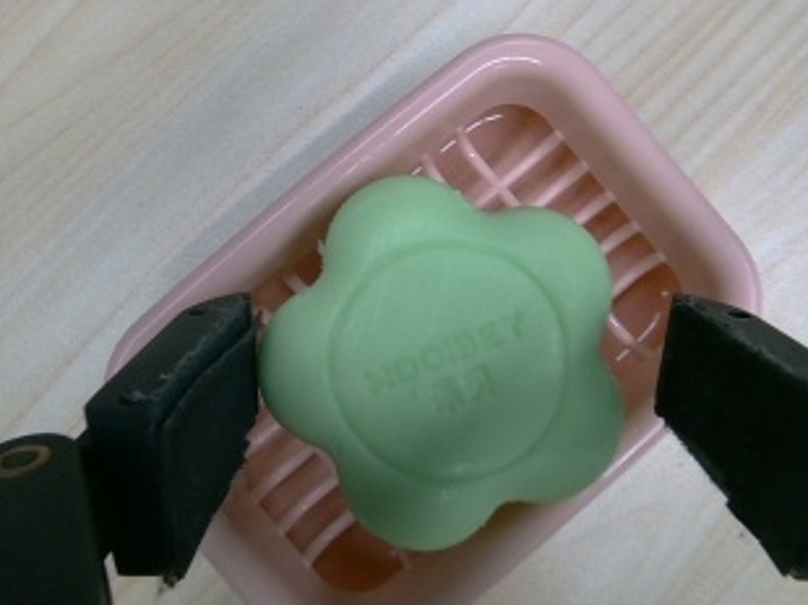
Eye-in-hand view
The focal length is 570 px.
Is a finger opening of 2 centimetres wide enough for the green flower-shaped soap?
no
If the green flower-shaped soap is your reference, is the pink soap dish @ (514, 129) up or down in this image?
up
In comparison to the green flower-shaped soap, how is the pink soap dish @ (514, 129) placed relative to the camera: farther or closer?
farther
